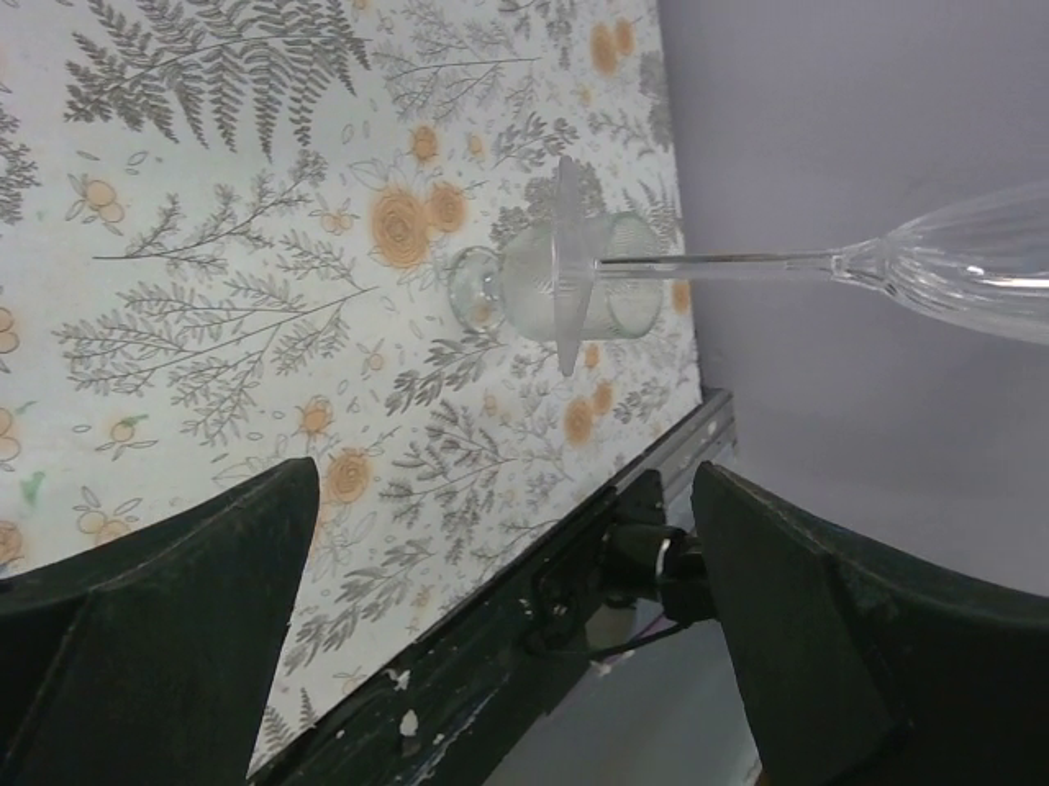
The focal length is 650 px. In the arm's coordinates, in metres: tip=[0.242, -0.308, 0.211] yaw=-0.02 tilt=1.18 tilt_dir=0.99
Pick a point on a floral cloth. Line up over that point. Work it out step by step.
Floral cloth: at (246, 184)
Going straight down, the gripper lands at: (152, 445)
Error right in the image ≈ 0.036 m
Error up in the image ≈ 0.119 m
Image right, in the arm's axes = (cos(yaw), sin(yaw)) = (cos(-0.02), sin(-0.02)) = (1.000, -0.020)
Image up, in the arm's axes = (-sin(yaw), cos(yaw)) = (0.020, 1.000)
Move = error right × image right + error up × image up = 0.036 × (1.000, -0.020) + 0.119 × (0.020, 1.000) = (0.038, 0.118) m
New position = tip + move = (0.242, -0.308) + (0.038, 0.118) = (0.280, -0.190) m
Length of the move = √(0.038² + 0.118²) = 0.124 m
Lined up already (within 0.02 m)? 0.124 ≥ 0.02, so no
